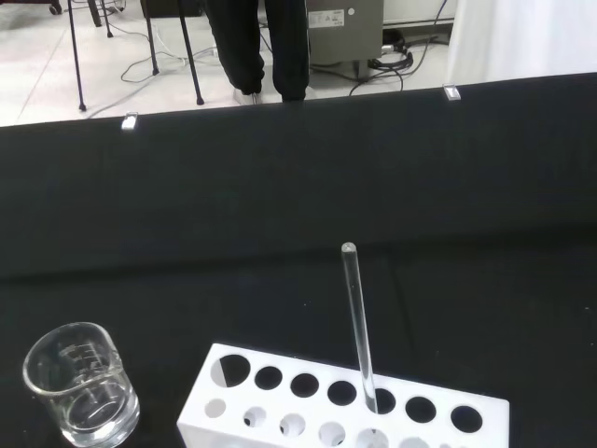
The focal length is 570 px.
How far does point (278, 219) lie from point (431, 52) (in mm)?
2083

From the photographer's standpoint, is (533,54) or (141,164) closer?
(141,164)

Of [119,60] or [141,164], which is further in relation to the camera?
[119,60]

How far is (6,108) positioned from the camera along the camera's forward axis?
2.373 metres

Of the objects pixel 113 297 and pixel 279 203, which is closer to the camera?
pixel 113 297

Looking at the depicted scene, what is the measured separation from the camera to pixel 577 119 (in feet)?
2.634

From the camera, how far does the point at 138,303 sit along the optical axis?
60.6 cm

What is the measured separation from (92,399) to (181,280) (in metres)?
0.193

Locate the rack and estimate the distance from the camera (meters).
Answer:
[336,411], 0.408 meters

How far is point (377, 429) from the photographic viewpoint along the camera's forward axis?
0.398 metres

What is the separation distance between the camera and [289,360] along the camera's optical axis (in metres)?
0.443

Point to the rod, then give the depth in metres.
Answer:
(359,327), 0.347 metres

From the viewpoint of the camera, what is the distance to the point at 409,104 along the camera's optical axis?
86.1cm

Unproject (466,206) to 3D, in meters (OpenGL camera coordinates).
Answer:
(0.198, 0.022, -0.685)

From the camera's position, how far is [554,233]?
64.3cm

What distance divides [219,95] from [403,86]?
2.473ft

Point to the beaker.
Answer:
(82, 383)

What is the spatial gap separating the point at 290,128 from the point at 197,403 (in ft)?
1.640

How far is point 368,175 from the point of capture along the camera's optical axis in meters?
0.740

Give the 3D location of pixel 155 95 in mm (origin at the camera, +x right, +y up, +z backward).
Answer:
(-604, 536, -2369)
